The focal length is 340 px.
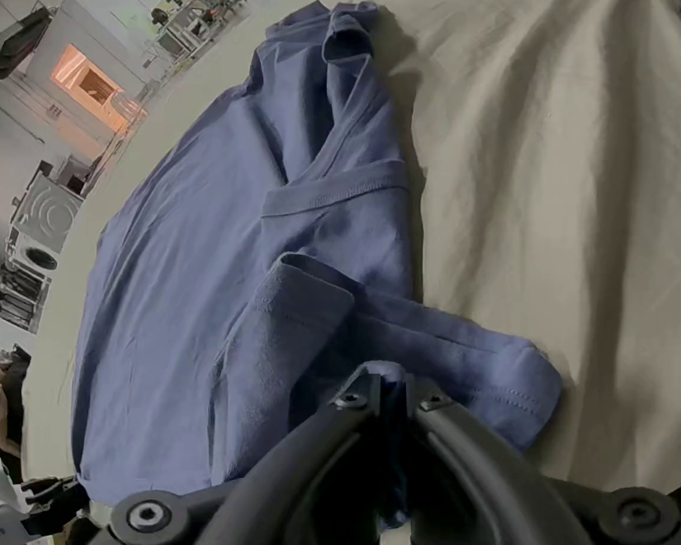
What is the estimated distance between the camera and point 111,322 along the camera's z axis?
36.5cm

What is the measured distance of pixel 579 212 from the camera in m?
0.116

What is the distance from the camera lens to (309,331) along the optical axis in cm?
13.1

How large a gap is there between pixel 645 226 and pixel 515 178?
0.213 ft

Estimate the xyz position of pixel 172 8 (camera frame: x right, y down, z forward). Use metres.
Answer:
(-3.373, -4.682, 4.483)

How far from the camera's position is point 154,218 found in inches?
15.82

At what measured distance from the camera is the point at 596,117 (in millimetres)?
120

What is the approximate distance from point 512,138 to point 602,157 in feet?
0.160

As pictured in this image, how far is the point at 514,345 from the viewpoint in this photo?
113 millimetres

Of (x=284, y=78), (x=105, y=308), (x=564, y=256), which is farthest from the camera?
(x=105, y=308)

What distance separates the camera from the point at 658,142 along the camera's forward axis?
0.323ft

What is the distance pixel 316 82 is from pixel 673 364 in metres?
0.289

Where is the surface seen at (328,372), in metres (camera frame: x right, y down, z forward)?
(-0.006, 0.042, 0.139)

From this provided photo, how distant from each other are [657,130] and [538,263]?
0.308 feet

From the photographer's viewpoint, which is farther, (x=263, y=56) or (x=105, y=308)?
(x=105, y=308)

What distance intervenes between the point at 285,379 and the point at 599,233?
138mm

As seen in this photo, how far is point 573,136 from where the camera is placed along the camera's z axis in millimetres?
126

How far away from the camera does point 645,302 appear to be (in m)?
0.090

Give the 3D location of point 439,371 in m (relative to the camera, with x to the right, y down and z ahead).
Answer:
(0.036, 0.039, 0.121)

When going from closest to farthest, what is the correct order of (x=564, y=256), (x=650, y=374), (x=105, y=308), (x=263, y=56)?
(x=650, y=374), (x=564, y=256), (x=263, y=56), (x=105, y=308)

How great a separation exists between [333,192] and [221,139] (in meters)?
0.263

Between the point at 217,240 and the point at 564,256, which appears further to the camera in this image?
the point at 217,240

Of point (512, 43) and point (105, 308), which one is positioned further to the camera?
point (105, 308)
